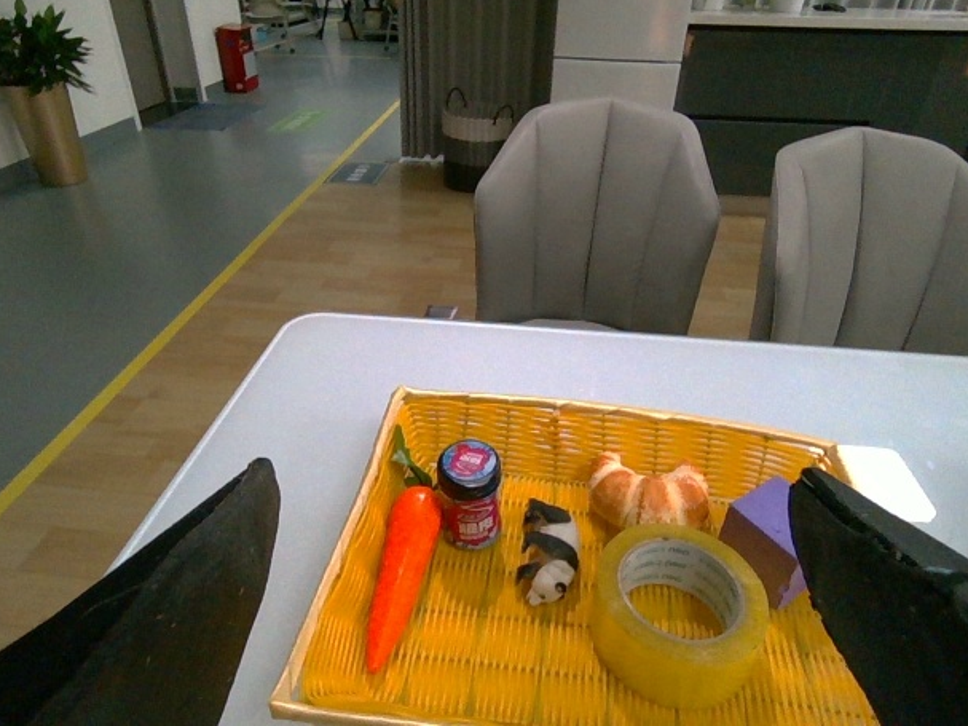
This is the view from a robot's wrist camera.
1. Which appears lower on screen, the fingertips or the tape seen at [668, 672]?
The tape seen at [668, 672].
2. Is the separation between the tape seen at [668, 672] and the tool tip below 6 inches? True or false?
False.
